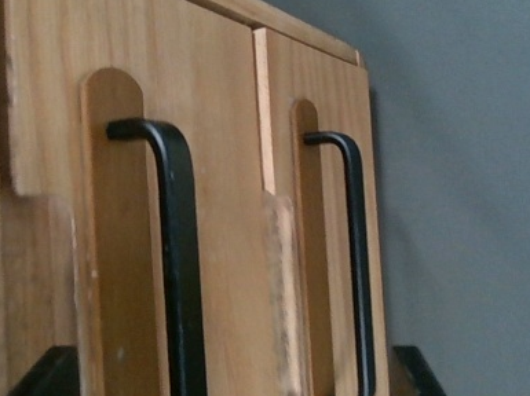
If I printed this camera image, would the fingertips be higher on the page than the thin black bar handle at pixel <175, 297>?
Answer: no
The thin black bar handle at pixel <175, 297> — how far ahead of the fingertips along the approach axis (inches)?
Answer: roughly 1.2 in
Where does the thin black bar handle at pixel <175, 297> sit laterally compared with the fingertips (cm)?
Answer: 2.0 cm to the left
